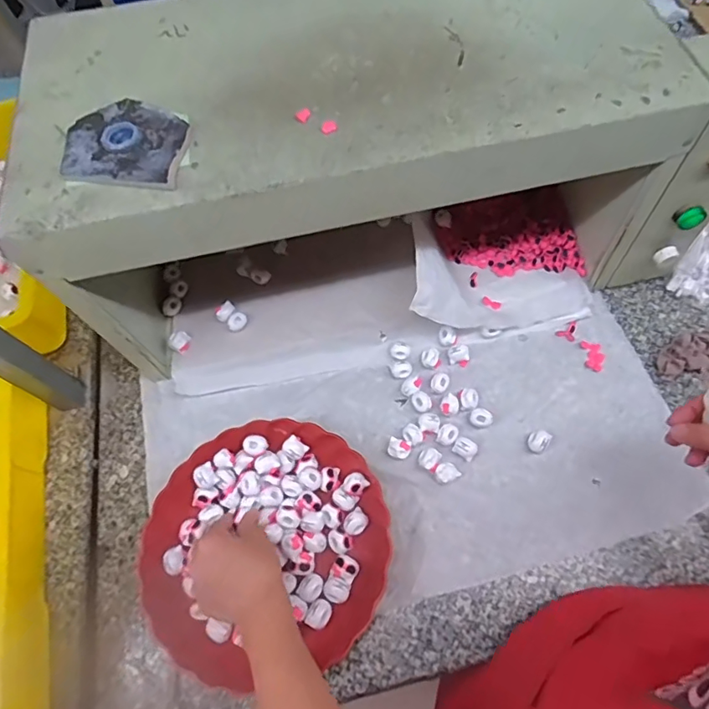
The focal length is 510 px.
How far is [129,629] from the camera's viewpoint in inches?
20.98

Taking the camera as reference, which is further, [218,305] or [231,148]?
[218,305]

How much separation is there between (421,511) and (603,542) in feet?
0.625

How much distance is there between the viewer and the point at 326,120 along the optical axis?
0.418m

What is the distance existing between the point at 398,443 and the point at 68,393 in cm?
39.0

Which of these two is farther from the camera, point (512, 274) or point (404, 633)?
point (512, 274)

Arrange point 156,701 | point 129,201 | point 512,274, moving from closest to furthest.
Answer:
point 129,201, point 156,701, point 512,274

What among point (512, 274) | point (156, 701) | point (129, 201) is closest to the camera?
point (129, 201)

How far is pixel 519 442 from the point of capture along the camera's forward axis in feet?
1.908

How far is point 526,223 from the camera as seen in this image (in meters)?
0.671

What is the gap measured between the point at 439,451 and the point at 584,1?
1.581 feet

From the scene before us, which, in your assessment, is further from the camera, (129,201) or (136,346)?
(136,346)

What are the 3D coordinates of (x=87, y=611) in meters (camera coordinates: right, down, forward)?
(-0.274, 0.264, 0.548)

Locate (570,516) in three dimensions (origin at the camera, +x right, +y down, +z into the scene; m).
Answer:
(0.232, 0.172, 0.543)

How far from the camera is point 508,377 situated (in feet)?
2.015

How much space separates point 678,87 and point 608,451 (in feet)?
1.205

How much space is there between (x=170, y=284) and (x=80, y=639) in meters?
0.406

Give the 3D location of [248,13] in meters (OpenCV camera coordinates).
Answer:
(-0.107, -0.345, 0.506)

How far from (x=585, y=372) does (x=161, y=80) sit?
1.807ft

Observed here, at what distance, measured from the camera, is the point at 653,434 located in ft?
1.858

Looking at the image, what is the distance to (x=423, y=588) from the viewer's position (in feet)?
1.726

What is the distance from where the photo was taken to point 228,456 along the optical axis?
0.565 meters

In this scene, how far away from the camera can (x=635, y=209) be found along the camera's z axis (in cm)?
50.2
